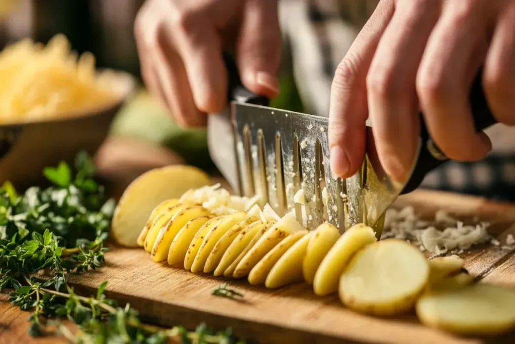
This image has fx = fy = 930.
### Give me the depth of the shiny metal blade near x=297, y=166.
a) 0.245 m b) 0.448 m
b) 0.448 m

### How far apart, point to point, are the point at x=510, y=282 and the point at x=496, y=96?
a) 0.042 m b) 0.059 m c) 0.085 m d) 0.029 m
c) 0.085 m

### Find the distance between the fresh thyme sprig near x=226, y=292 and the camera.
a) 0.238 m b) 0.401 m
b) 0.401 m

